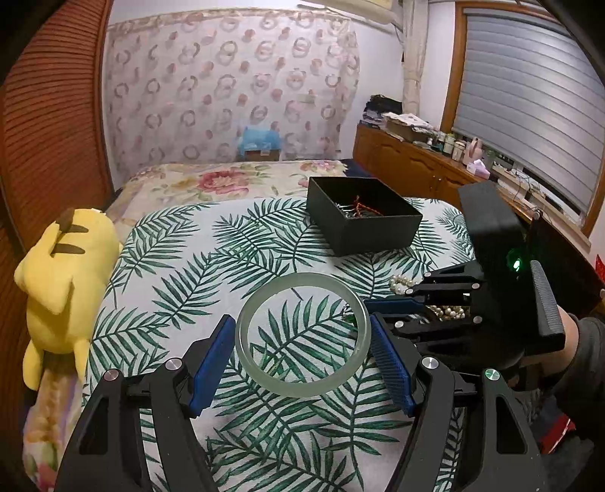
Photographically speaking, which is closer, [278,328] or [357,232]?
[278,328]

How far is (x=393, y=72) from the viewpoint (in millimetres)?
1694

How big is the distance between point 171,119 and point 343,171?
151.4 centimetres

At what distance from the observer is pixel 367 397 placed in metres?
0.159

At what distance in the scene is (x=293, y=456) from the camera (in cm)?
11.9

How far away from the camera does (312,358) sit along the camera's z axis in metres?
0.185

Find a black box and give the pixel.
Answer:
(363, 216)

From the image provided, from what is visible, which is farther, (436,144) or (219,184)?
(436,144)

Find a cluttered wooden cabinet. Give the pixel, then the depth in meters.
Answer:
(416, 167), 1.502 meters

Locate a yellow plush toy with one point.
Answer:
(64, 280)

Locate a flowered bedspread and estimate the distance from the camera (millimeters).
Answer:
[227,182], 1106 millimeters

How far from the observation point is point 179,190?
0.991m

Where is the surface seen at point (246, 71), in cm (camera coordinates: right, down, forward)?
(-47.2, -156.5, 145.7)

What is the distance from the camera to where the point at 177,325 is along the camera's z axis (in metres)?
0.191

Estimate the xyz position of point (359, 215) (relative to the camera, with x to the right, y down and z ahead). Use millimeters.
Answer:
(88, -65, 352)

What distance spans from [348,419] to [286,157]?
222.1 centimetres

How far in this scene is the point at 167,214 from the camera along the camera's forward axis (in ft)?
1.072

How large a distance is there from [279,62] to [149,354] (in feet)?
7.225

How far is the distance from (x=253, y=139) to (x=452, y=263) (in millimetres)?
1969

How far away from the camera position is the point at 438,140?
1.523 meters

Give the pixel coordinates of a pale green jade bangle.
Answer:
[303, 389]

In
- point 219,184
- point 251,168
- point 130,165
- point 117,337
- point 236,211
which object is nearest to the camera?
point 117,337
